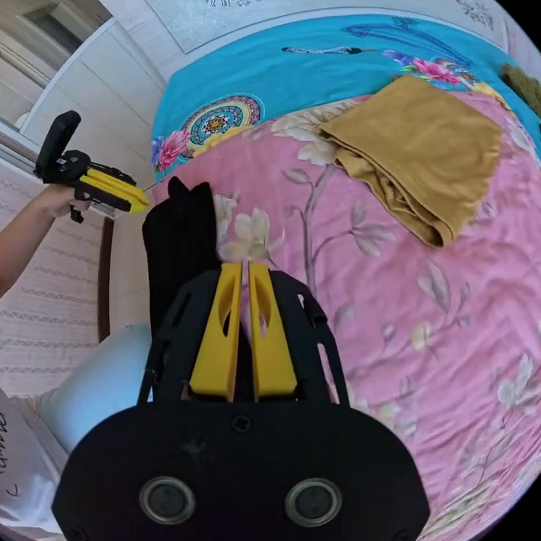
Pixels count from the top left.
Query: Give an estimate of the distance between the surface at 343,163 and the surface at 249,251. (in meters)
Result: 0.172 meters
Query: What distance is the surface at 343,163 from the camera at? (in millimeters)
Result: 238 millimeters
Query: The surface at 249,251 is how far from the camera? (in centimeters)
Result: 26.2 centimeters
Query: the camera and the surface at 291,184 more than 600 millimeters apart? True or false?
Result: false
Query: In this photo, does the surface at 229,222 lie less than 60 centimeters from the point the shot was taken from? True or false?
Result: true
